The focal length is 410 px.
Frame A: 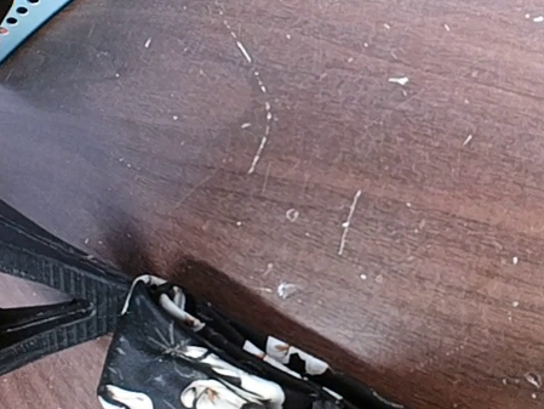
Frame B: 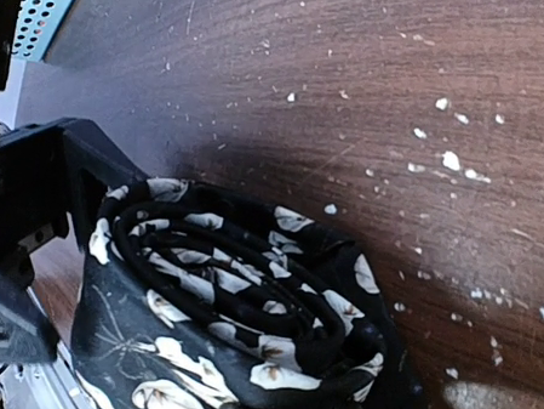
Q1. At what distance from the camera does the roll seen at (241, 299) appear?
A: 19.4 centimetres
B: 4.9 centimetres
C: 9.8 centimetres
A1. C: 9.8 centimetres

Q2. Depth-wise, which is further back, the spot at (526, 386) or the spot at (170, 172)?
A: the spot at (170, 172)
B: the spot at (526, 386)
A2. A: the spot at (170, 172)

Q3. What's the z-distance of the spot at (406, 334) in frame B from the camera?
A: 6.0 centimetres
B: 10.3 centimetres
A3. B: 10.3 centimetres

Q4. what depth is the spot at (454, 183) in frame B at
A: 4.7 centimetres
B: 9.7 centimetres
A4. B: 9.7 centimetres

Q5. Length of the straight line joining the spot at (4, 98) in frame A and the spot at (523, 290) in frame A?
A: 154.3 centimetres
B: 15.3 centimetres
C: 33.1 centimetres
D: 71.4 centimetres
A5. C: 33.1 centimetres

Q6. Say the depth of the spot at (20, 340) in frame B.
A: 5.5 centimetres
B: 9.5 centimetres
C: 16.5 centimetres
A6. B: 9.5 centimetres

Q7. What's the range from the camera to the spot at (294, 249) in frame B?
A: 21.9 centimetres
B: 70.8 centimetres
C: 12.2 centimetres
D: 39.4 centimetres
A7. C: 12.2 centimetres

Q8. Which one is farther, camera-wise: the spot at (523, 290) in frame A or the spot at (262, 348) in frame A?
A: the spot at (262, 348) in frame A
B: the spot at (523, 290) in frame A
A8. A: the spot at (262, 348) in frame A

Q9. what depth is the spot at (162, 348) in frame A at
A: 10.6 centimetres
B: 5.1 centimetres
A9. A: 10.6 centimetres

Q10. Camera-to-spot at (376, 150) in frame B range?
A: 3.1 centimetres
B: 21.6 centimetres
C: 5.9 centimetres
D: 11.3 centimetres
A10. D: 11.3 centimetres

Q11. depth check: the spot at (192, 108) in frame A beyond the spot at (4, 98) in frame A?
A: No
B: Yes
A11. A: No

